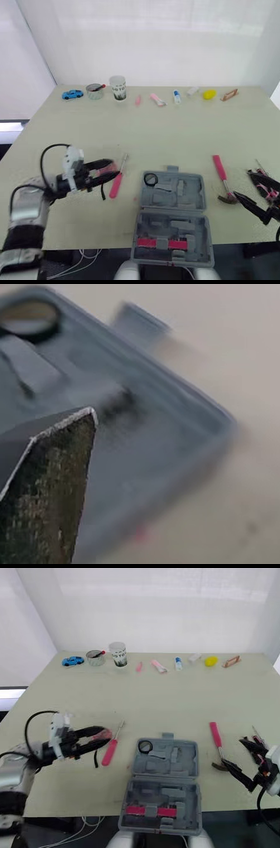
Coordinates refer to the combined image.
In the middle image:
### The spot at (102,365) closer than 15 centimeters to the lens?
No

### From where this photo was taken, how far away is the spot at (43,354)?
30.1 centimeters

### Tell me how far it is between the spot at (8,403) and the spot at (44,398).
1.9 centimeters

